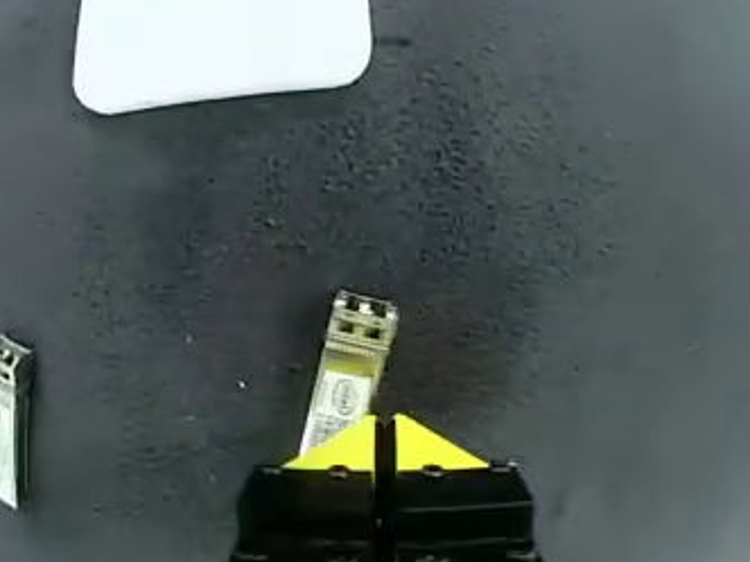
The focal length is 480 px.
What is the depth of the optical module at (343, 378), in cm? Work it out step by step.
Real size ≈ 1.5 cm
Opposite edges: (317, 372), (377, 386)
Apparent size = √((377 − 317)² + (386 − 372)²) = 62 px
Distance from the camera = focal length × real size ÷ apparent size = 480 × 1.5 ÷ 62 = 11.6 cm
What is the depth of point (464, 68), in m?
0.118
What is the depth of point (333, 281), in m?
0.115
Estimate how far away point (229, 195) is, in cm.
11.2
